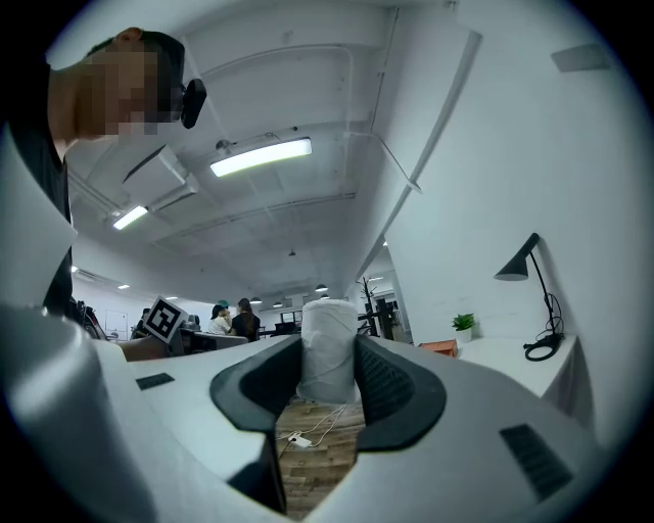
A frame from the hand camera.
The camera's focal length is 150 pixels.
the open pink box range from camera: No open pink box in view
sensor-to-white cylindrical roll distance: 0.10 m
lens-to-point at <224, 203> distance: 2.66 m
